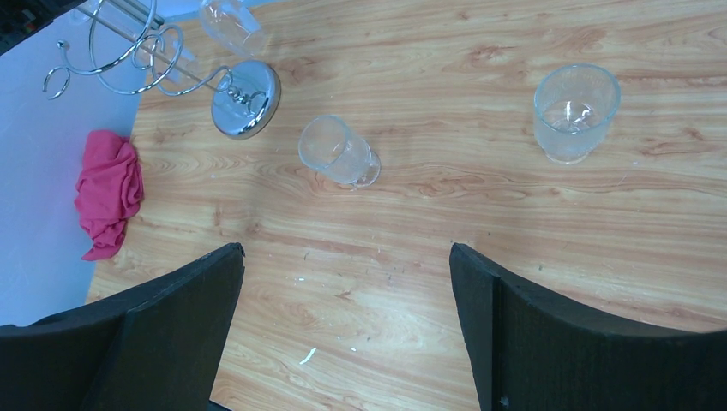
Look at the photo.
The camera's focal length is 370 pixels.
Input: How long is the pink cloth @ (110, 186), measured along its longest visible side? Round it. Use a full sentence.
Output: Measured end to end, the pink cloth @ (110, 186) is approximately 26 cm.
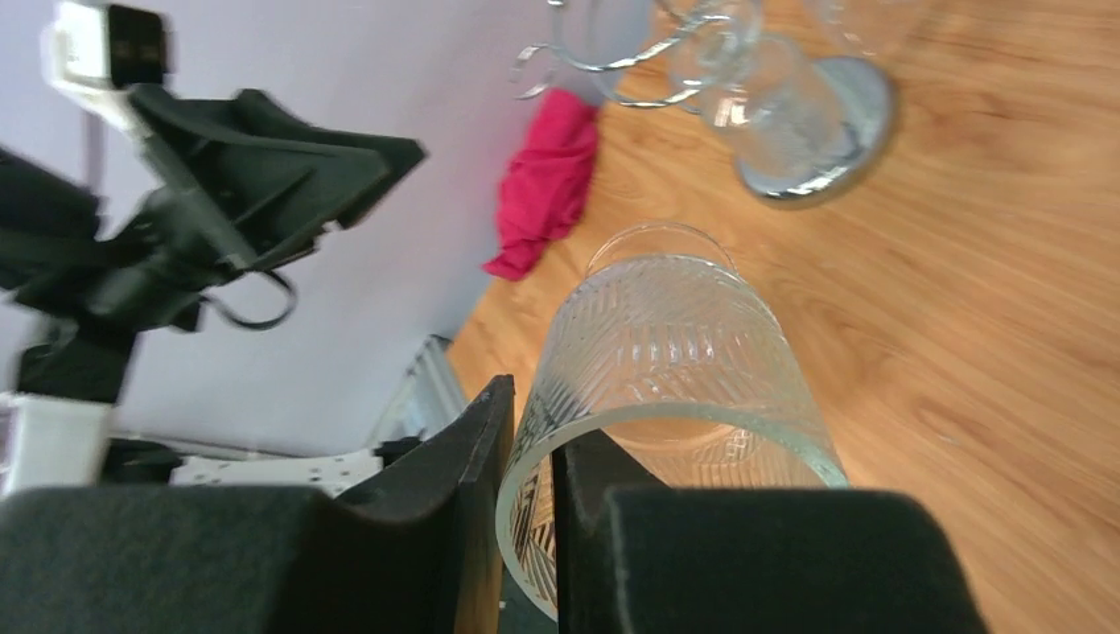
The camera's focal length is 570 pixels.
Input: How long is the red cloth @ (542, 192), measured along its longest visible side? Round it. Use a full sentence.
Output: Measured end to end, the red cloth @ (542, 192) is approximately 26 cm.
